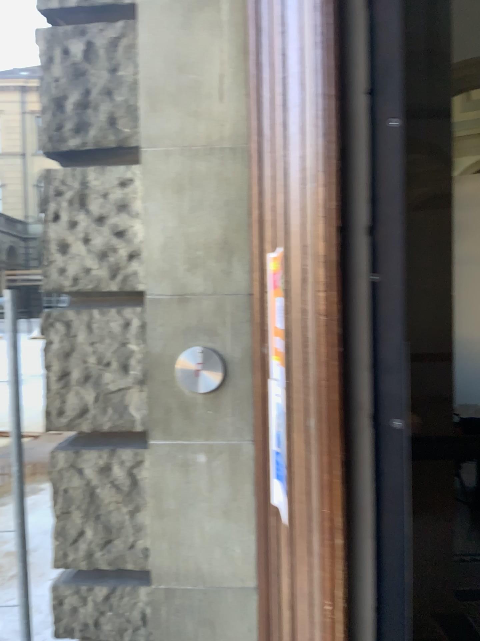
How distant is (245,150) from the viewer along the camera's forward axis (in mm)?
1721

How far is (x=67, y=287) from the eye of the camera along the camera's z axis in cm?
197

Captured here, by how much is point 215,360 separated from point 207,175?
25.1 inches

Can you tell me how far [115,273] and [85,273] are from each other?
0.38 ft

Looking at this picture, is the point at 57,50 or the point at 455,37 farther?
the point at 455,37

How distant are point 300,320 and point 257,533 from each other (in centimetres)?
67

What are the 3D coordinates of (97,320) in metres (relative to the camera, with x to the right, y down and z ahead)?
(-0.51, 0.03, 1.94)

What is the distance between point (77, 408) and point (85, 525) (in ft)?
1.41

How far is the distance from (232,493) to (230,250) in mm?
837

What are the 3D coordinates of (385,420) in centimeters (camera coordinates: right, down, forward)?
(14, 10, 52)

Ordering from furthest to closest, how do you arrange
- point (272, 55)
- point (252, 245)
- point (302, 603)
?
point (272, 55)
point (252, 245)
point (302, 603)

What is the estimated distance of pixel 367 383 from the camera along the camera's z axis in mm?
519

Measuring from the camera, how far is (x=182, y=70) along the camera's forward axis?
1.83 meters

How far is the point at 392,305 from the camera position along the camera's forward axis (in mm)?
515

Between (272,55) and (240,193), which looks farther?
(240,193)

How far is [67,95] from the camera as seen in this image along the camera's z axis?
6.39 ft

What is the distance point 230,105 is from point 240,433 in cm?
112

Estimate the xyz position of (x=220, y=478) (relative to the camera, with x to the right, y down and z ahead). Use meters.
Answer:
(-0.07, 0.57, 1.85)

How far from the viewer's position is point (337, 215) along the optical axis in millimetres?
517

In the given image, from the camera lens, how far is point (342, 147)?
1.71ft

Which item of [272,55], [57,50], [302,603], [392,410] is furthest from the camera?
[57,50]

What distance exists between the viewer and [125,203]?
1925 mm

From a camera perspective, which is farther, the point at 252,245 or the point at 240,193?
the point at 240,193
